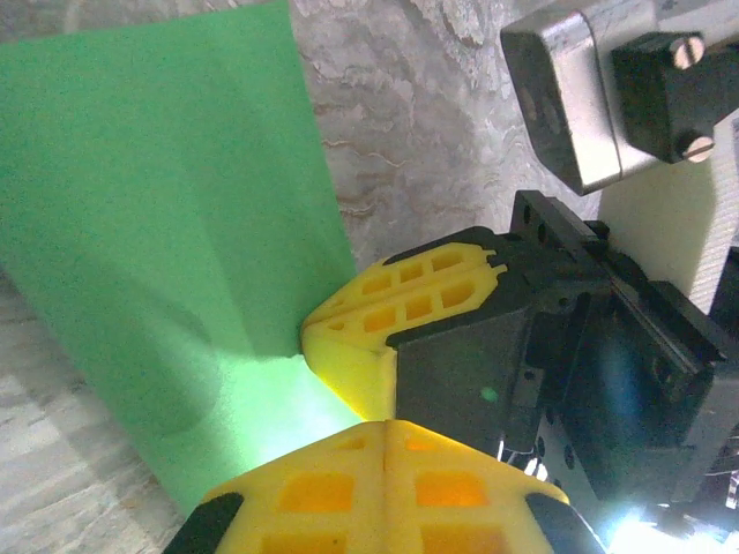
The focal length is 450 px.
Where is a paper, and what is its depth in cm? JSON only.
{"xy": [150, 230], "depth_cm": 10.2}
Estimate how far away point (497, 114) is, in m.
0.232
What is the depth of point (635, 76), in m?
0.089
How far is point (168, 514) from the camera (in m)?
0.120
